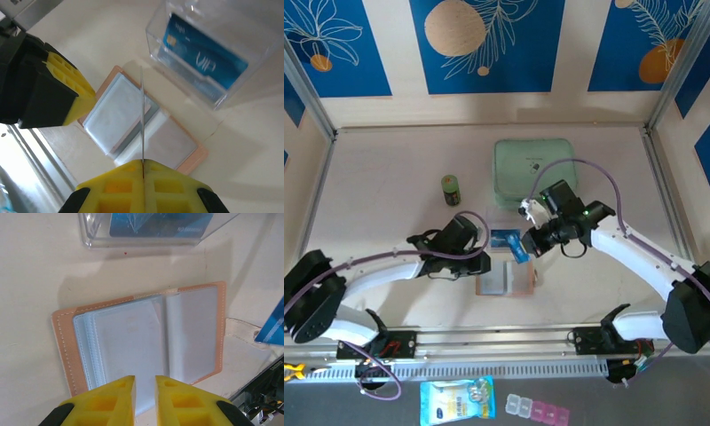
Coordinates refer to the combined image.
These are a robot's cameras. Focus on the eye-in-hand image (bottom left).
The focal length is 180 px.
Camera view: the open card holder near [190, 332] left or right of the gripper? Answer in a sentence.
The side of the gripper that the open card holder near [190, 332] is on is the right.
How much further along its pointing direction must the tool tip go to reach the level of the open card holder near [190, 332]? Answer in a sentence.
The along-axis distance from the fingertips to the open card holder near [190, 332] works out to 73 mm.
